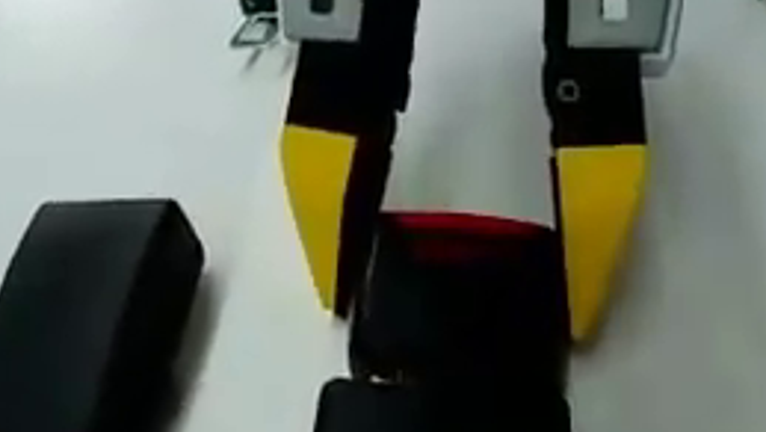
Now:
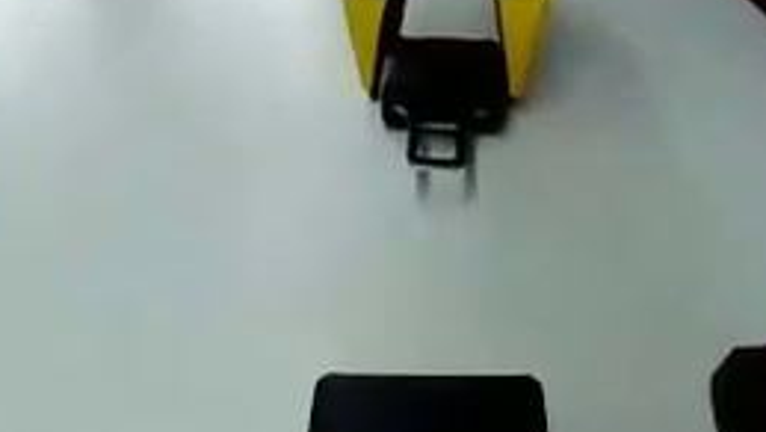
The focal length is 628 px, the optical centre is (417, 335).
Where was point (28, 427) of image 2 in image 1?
out of view
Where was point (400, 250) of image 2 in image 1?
[207, 116]
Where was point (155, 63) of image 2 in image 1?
out of view
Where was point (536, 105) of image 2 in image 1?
out of view
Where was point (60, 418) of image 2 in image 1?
out of view
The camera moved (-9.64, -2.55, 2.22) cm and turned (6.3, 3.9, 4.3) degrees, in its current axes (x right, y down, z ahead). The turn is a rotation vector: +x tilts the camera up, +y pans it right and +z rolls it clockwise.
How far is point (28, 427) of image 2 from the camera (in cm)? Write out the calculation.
In image 1: out of view, so can't triangulate
Estimated depth ~ 15.9 cm
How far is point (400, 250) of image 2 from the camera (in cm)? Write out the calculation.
In image 1: (207, 116)
Lens distortion: too large to triangulate
Estimated depth ~ 20.2 cm
